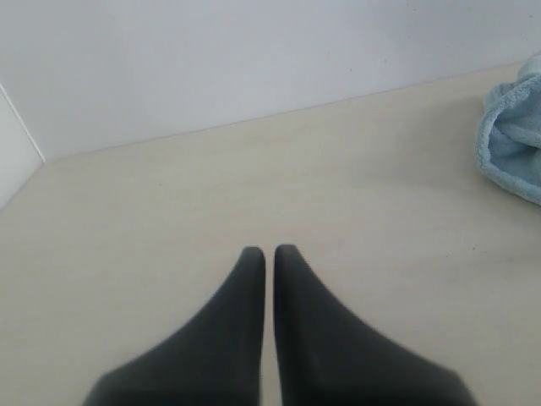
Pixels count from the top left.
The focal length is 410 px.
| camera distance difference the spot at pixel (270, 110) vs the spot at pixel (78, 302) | 26.6 centimetres |
